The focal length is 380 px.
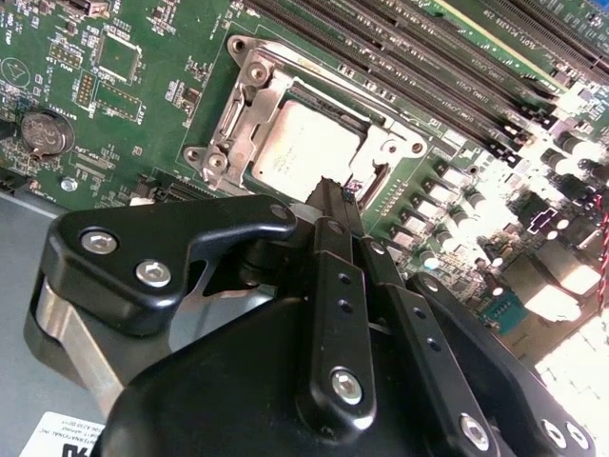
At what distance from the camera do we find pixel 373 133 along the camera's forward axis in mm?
171

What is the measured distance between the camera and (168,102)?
0.570 feet

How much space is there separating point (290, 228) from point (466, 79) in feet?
0.37

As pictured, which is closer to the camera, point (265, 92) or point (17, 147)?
point (265, 92)

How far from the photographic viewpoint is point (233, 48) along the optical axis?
0.528ft

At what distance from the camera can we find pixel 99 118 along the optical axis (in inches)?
7.01

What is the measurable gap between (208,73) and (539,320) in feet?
0.72

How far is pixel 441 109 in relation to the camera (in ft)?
0.56

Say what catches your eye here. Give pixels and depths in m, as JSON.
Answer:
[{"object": "green motherboard", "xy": [144, 95], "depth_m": 0.172}, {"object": "cpu cover", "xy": [250, 88], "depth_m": 0.166}]

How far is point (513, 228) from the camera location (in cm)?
20.4

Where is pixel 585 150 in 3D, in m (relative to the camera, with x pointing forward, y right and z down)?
(0.173, 0.131, -0.035)

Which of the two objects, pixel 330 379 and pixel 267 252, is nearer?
pixel 330 379

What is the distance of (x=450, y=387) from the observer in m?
0.07

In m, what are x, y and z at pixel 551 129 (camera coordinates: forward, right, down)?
(0.157, 0.105, -0.041)

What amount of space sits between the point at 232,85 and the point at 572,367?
0.708 feet

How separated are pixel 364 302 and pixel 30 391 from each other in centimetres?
12.6

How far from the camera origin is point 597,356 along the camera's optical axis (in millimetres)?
180

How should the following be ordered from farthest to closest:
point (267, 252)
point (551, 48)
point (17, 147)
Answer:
point (17, 147), point (551, 48), point (267, 252)
